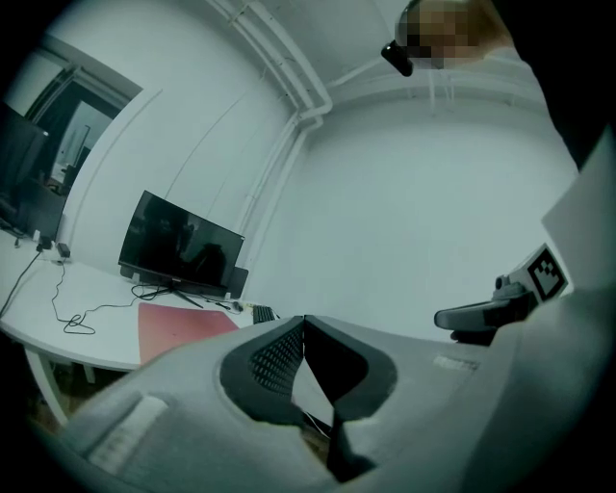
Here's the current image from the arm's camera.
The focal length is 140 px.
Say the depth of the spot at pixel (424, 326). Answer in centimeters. 64.5 centimeters
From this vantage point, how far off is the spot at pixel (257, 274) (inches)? 50.5 inches
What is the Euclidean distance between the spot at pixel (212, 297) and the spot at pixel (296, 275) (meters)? 0.665 meters
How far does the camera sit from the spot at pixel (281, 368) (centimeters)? 7.2 centimeters
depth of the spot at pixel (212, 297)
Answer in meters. 0.875 meters
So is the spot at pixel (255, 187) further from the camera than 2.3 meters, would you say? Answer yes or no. no
